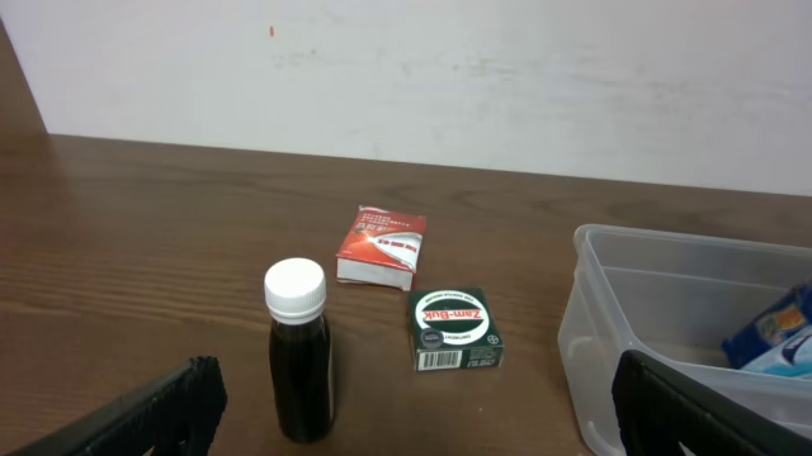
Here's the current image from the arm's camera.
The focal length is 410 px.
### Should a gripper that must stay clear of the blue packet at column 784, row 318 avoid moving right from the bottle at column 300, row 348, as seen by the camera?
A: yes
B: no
A: yes

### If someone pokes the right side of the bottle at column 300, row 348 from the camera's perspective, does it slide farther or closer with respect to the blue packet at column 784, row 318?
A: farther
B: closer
A: farther

